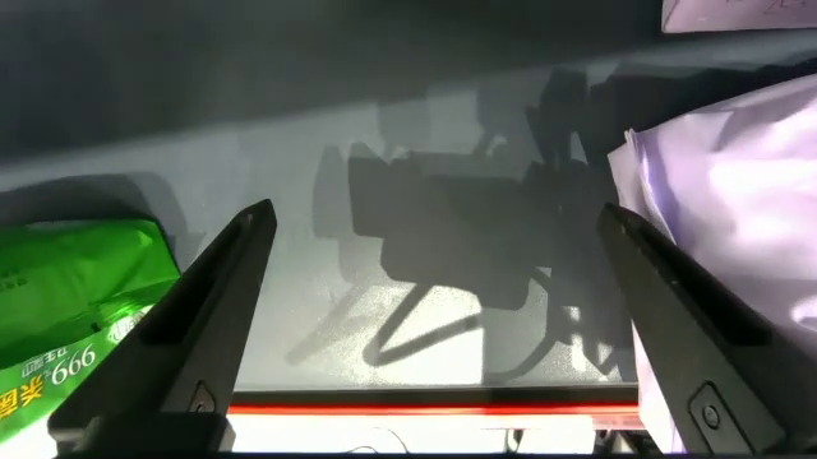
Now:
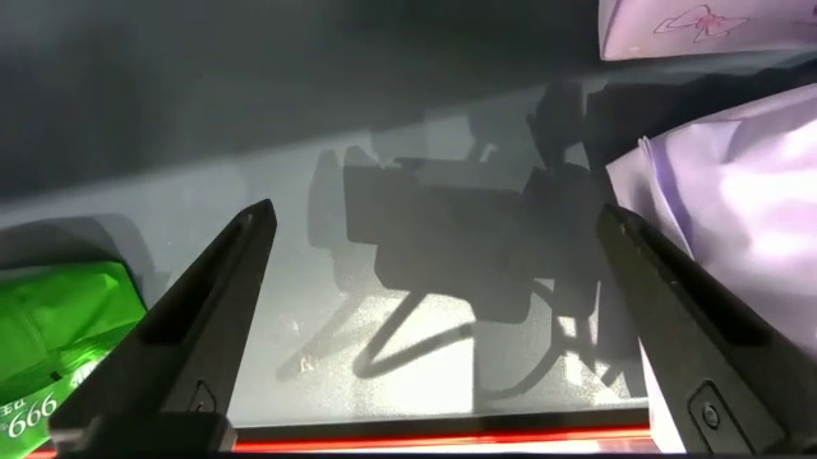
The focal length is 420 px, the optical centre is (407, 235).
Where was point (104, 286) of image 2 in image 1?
[139, 243]
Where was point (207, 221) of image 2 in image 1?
[242, 184]
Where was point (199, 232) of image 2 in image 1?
[234, 195]
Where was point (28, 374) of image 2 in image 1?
[71, 322]
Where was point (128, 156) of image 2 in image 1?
[164, 116]
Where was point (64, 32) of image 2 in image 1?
out of view
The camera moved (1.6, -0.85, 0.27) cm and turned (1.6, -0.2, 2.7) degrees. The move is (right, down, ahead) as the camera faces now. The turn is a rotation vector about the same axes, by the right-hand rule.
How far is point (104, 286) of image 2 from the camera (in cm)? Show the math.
Match in image 1: (139, 243)
Lens distortion: small
Corrected for the turn = (139, 243) rotated by (-1.6, 0.2, -2.7) degrees = (142, 267)
Disparity in x = 142 - 104 = 38 px
Pixels from centre = 142 - 407 = -265 px
Depth = (focal length · move right - pixels from centre · move ahead) / disparity = (420 · 1.6 - (-265) · 0.27) / 38 = (672 - (-71.55)) / 38 = 743.55 / 38 = 19.6 cm
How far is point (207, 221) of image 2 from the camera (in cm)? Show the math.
Match in image 1: (242, 184)
Lens distortion: small
Corrected for the turn = (242, 184) rotated by (-1.6, 0.2, -2.7) degrees = (242, 204)
Disparity in x = 242 - 207 = 35 px
Pixels from centre = 242 - 407 = -165 px
Depth = (focal length · move right - pixels from centre · move ahead) / disparity = (420 · 1.6 - (-165) · 0.27) / 35 = (672 - (-44.55)) / 35 = 716.55 / 35 = 20.5 cm
